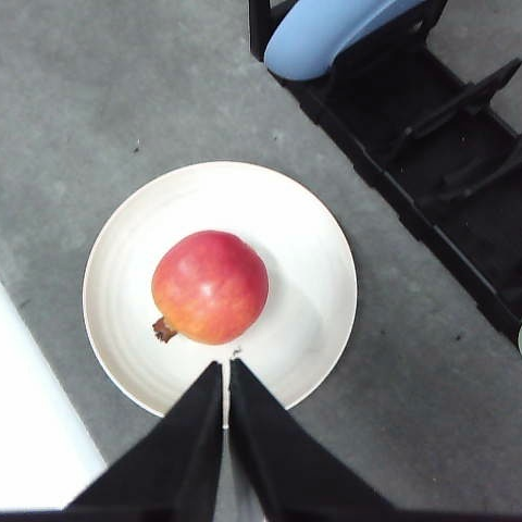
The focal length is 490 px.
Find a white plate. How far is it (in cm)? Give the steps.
Location: (294, 345)
Endpoints: (82, 295), (355, 278)
Span in pixels = √((355 − 82)² + (295 − 278)²) = 274 px
Physical span ≈ 20.2 cm
Depth = focal length × physical span ÷ span in pixels = 490 × 20.2 ÷ 274 = 36.1 cm
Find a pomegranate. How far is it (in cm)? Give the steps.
Location: (211, 280)
Endpoints: (151, 287), (268, 287)
Span in pixels = 268 − 151 = 117 px
Physical span ≈ 8.0 cm
Depth = focal length × physical span ÷ span in pixels = 490 × 8.0 ÷ 117 = 33.5 cm
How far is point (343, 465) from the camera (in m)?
0.077
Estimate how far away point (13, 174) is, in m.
0.435
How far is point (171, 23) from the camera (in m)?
0.480
